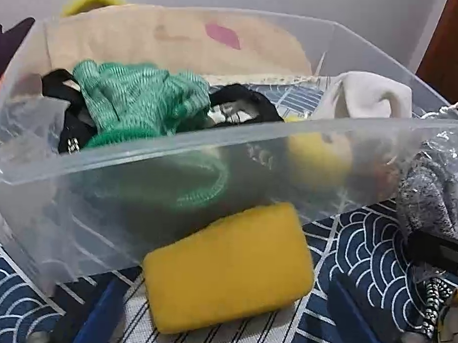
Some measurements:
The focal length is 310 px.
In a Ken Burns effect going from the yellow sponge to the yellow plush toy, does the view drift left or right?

right

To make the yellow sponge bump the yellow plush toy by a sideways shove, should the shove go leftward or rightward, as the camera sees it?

rightward

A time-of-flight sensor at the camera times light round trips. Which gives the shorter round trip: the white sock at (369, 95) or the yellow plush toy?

the yellow plush toy

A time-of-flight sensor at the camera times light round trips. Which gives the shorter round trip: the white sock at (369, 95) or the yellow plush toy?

the yellow plush toy

